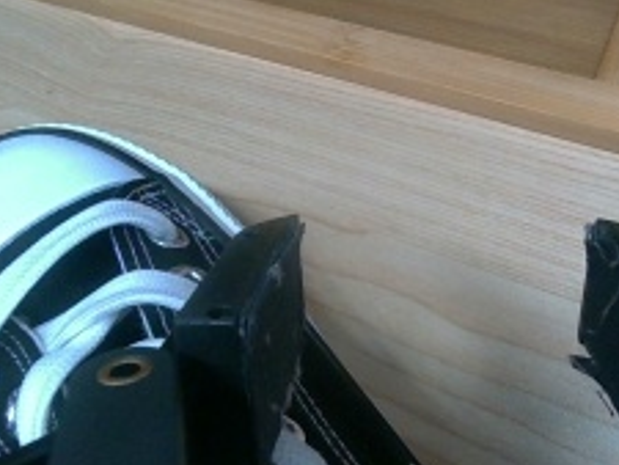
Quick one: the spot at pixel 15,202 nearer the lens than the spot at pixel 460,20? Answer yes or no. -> yes
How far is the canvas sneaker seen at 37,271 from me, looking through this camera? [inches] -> 5.3
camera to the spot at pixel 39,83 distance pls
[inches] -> 9.9
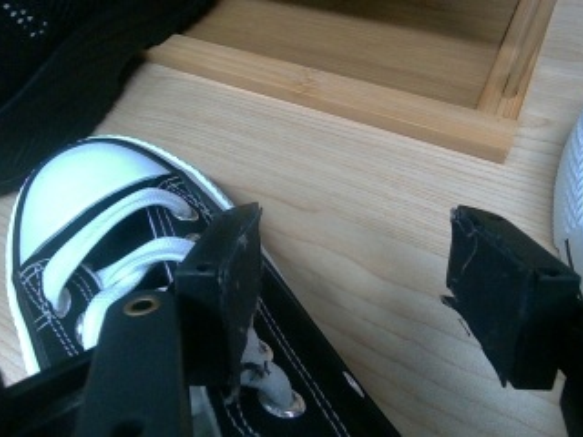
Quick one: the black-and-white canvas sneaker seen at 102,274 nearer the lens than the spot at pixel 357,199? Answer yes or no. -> yes
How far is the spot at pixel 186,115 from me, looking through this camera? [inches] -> 9.0
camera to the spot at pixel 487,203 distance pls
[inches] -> 6.8
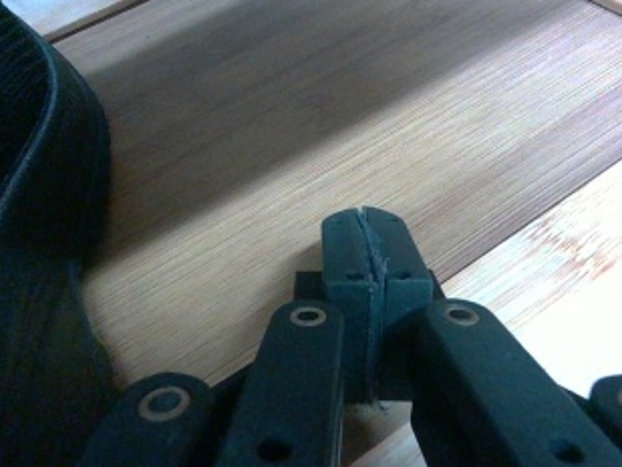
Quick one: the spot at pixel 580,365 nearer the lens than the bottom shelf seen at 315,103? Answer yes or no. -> yes
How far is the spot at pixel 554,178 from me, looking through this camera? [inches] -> 4.8
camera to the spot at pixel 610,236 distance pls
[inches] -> 4.1
